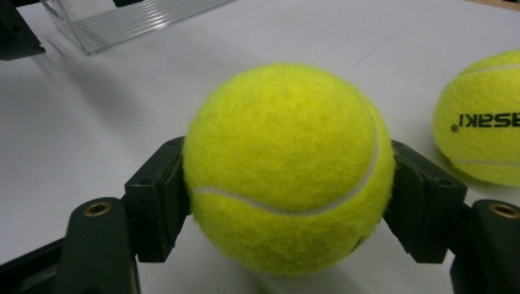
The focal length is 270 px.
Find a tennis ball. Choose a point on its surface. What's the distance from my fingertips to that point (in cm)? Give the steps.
Where the fingertips would meet: at (280, 162), depth ~ 11.2 cm
Tennis ball: at (477, 110), depth ~ 11.8 cm
Ahead = object depth - fingertip depth = 11.8 - 11.2 = 0.6 cm
Right of the fingertips ~ 8.9 cm
Down from the fingertips ~ -2.3 cm
Total distance = sqrt(ahead**2 + right**2 + down**2) = sqrt(0.6**2 + 8.9**2 + (-2.3)**2) = 9.2 cm
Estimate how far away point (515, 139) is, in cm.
11.0
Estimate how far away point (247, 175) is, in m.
0.05
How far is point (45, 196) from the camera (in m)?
0.15
